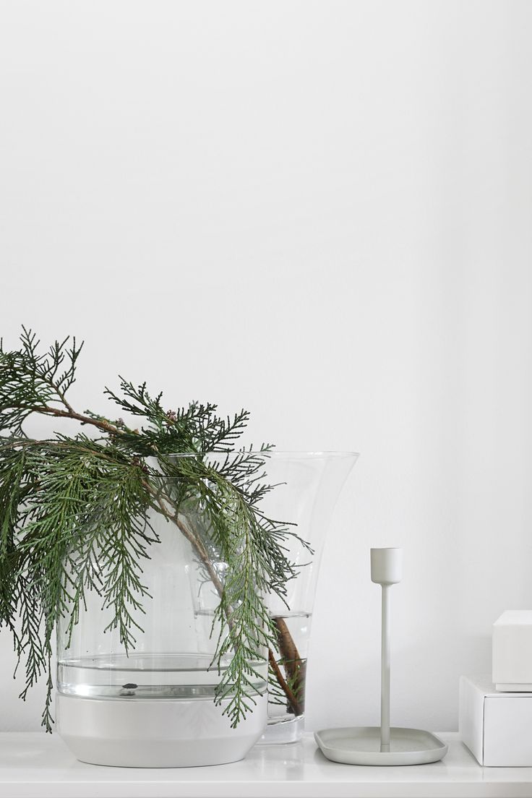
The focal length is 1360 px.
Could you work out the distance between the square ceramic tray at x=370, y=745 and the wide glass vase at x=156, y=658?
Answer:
Straight-line distance, the square ceramic tray at x=370, y=745 to the wide glass vase at x=156, y=658: 0.24 m.
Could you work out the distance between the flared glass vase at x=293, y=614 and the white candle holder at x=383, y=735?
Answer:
Straight-line distance, the flared glass vase at x=293, y=614 to the white candle holder at x=383, y=735: 0.14 m.
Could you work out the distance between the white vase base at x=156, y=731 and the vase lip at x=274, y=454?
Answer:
Straight-line distance, the white vase base at x=156, y=731 to the vase lip at x=274, y=454: 0.27 m.
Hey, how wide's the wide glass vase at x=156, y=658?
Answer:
Edge to edge, the wide glass vase at x=156, y=658 spans 0.18 m.
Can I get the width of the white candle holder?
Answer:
The white candle holder is approximately 0.13 m in width.
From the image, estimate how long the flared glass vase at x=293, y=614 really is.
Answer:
Based on the photo, the length of the flared glass vase at x=293, y=614 is estimated at 0.28 m.
